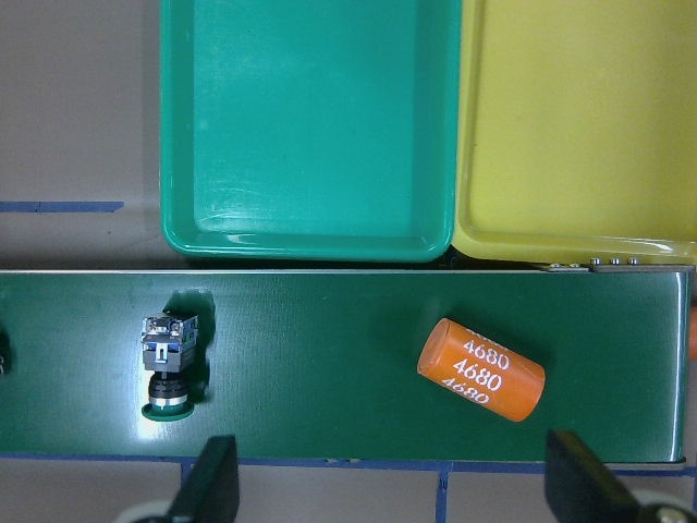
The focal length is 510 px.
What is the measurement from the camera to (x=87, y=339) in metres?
0.403

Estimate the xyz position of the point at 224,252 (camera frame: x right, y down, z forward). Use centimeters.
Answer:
(-10.9, -0.8, 43.7)

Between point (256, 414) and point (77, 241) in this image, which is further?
point (77, 241)

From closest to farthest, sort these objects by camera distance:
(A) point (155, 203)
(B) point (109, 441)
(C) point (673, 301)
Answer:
1. (C) point (673, 301)
2. (B) point (109, 441)
3. (A) point (155, 203)

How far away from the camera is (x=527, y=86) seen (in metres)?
0.439

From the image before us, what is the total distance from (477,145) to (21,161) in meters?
0.415

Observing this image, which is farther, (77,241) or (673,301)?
(77,241)

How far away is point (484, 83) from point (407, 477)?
362 millimetres

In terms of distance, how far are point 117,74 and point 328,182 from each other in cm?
21.4

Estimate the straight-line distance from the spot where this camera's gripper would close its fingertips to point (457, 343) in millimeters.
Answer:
215

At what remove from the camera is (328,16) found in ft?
1.437

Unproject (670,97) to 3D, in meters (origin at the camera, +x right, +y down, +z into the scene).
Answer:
(0.277, -0.142, 0.436)

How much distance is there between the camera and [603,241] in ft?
1.448

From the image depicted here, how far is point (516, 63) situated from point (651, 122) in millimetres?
128

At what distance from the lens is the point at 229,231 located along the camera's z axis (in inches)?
18.03

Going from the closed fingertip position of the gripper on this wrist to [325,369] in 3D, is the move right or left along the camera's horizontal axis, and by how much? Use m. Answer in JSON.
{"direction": "left", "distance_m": 0.032}

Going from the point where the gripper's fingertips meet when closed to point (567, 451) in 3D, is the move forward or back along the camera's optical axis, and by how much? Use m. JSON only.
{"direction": "back", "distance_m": 0.030}

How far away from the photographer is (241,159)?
452 millimetres

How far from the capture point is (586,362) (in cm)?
38.9

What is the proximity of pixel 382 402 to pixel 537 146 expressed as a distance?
256mm

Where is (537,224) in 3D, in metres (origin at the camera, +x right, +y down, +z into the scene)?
(0.165, -0.032, 0.449)

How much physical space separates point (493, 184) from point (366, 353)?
0.615 ft

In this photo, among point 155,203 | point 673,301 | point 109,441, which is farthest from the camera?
point 155,203

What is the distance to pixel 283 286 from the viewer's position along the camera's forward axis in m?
0.394

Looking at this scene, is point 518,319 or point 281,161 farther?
point 281,161

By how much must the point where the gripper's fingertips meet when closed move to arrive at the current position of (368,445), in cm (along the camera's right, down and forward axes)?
(0.2, 8.7, 24.0)

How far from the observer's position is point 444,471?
46.8 cm
